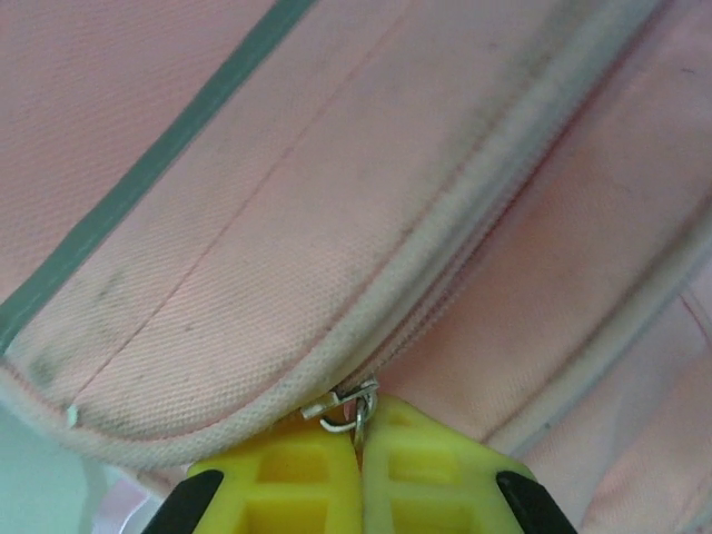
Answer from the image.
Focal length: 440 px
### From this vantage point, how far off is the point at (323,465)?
About 69mm from the camera.

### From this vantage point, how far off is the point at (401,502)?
About 58mm from the camera.

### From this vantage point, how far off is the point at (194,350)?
About 74mm from the camera.

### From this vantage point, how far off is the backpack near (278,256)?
About 77mm from the camera.

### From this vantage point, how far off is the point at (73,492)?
About 255mm from the camera.

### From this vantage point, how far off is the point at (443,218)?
About 73mm from the camera.

